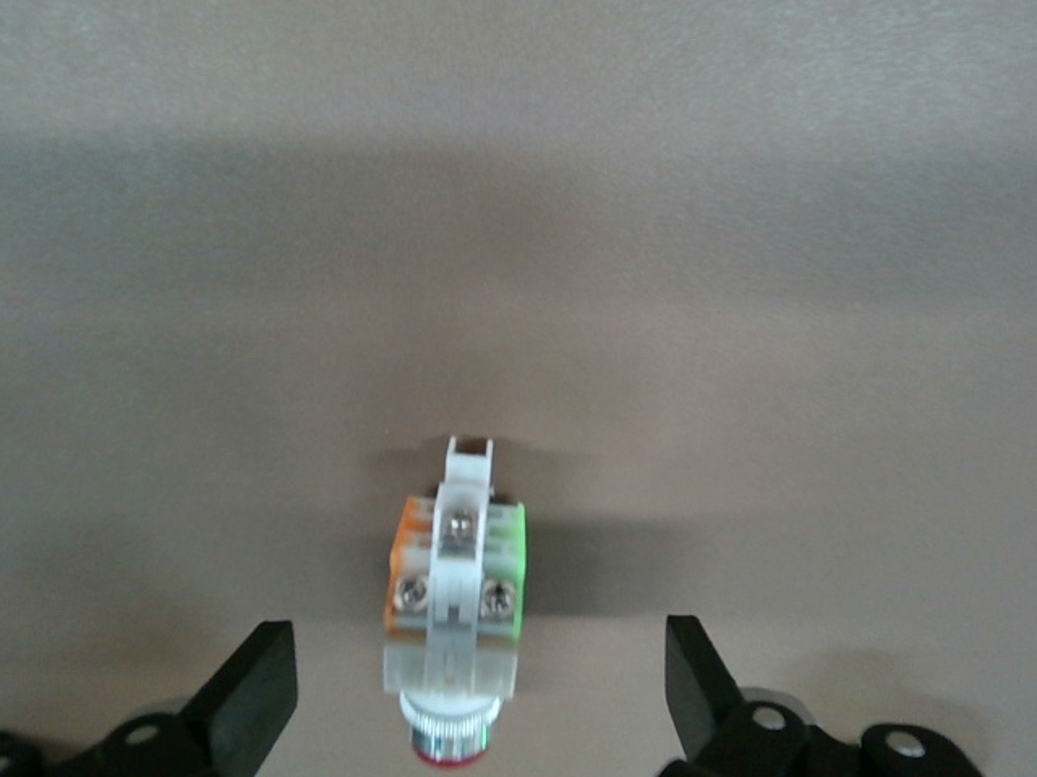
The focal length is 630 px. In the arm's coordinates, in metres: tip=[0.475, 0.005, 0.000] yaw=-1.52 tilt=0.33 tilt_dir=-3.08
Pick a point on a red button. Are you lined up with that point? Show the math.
Red button: at (457, 615)
Where the gripper would land: (484, 632)
Gap right in the picture ≈ -0.004 m
Gap up in the picture ≈ 0.026 m
Picture right, in the arm's axes = (cos(yaw), sin(yaw)) = (cos(-1.52), sin(-1.52)) = (0.051, -0.999)
Picture up, in the arm's axes = (-sin(yaw), cos(yaw)) = (0.999, 0.051)
Move = gap right × picture right + gap up × picture up = -0.004 × (0.051, -0.999) + 0.026 × (0.999, 0.051) = (0.026, 0.005) m
Goal = tip + move = (0.475, 0.005) + (0.026, 0.005) = (0.501, 0.010) m
Length of the move = √(0.026² + 0.005²) = 0.026 m
Lined up (within 0.02 m)? 0.026 ≥ 0.02, so no
